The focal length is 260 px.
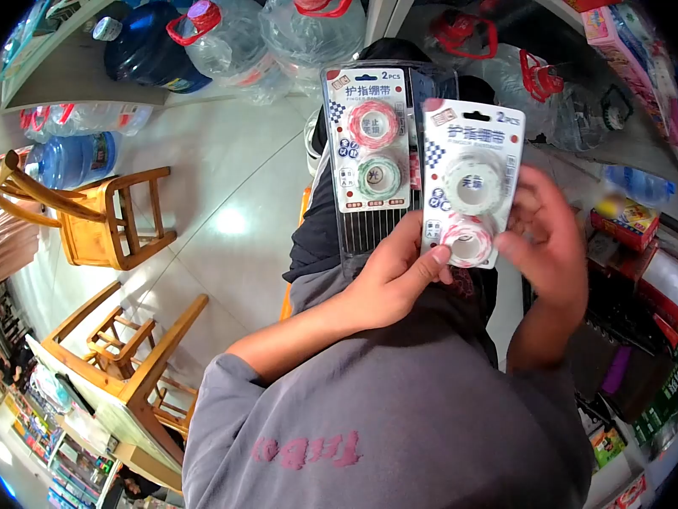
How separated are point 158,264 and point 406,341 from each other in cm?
117.3

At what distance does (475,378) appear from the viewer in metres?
0.223

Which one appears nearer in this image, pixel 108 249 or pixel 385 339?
pixel 385 339

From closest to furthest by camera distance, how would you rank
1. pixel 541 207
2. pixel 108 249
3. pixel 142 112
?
1. pixel 541 207
2. pixel 108 249
3. pixel 142 112

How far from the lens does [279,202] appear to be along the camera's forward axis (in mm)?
915

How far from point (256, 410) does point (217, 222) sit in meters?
0.858

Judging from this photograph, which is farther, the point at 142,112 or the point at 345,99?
the point at 142,112

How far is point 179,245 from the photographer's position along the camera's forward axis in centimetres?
97.7

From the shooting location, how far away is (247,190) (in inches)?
35.49

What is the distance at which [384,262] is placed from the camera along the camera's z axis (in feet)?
0.769

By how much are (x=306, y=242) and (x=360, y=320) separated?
0.196 metres

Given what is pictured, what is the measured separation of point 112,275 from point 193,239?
681 mm

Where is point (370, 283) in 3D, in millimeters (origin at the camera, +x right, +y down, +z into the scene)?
(29, 27, 243)

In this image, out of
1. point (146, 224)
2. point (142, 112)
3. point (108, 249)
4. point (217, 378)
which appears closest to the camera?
point (217, 378)

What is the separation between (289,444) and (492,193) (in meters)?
0.276

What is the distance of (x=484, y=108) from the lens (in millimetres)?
160

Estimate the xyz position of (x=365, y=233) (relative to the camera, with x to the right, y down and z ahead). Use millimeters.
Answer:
(39, -31, 376)

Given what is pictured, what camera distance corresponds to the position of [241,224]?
0.938 meters

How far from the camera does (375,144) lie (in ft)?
0.809

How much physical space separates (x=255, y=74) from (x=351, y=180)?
0.520 meters

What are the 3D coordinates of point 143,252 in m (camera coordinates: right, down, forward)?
(-0.666, -0.014, 0.706)

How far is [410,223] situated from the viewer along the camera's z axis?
0.238 metres

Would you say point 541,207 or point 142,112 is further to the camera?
point 142,112
